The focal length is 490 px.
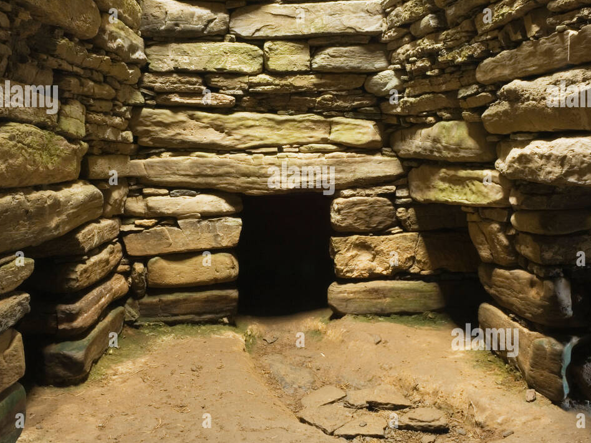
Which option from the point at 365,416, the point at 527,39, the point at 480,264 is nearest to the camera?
the point at 527,39

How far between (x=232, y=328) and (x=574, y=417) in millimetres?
3228

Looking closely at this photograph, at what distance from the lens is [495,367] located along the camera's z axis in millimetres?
4464

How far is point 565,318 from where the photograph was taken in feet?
12.9

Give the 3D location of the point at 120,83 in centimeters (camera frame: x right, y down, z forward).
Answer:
(-167, -133, 472)

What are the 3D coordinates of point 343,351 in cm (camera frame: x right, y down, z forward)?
(49, 132, 503)

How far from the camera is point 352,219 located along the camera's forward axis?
5416mm

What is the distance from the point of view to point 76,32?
3664 millimetres

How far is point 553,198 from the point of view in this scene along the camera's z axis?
3790 mm

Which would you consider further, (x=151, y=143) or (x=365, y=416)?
(x=151, y=143)

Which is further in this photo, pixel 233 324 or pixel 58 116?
pixel 233 324

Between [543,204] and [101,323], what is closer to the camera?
[543,204]

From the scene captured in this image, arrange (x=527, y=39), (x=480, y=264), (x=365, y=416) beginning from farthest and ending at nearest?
(x=480, y=264)
(x=365, y=416)
(x=527, y=39)

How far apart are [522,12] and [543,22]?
19 centimetres

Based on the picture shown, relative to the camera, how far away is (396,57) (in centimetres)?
491

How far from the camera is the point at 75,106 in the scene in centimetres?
395

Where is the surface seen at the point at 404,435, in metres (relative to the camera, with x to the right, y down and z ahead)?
(0.82, 1.62, 3.78)

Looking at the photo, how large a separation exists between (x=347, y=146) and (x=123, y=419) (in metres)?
3.39

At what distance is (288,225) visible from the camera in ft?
26.8

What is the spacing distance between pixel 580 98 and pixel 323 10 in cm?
289

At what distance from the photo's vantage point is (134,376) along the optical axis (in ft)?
14.1

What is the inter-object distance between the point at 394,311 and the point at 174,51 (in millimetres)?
3647

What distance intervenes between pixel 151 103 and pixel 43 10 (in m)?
1.95
